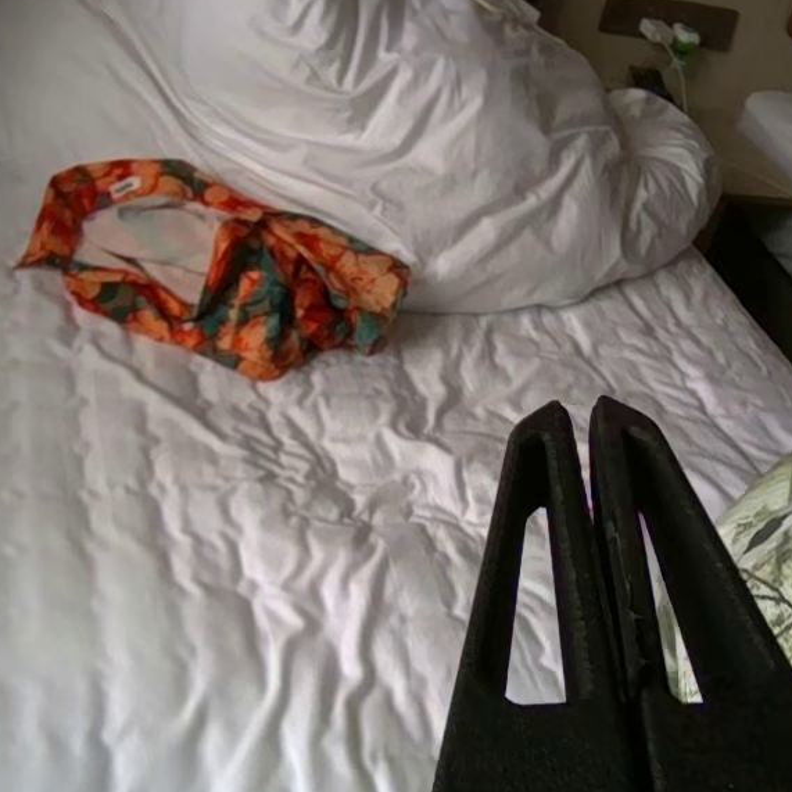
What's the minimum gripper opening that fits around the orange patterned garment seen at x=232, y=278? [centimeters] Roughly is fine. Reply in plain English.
The real width of the orange patterned garment seen at x=232, y=278 is roughly 19 centimetres.
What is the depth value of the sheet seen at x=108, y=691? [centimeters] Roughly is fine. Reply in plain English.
The scene depth at the sheet seen at x=108, y=691 is 71 centimetres.
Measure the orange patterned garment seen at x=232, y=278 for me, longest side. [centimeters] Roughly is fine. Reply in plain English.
The longest visible dimension of the orange patterned garment seen at x=232, y=278 is 45 centimetres.
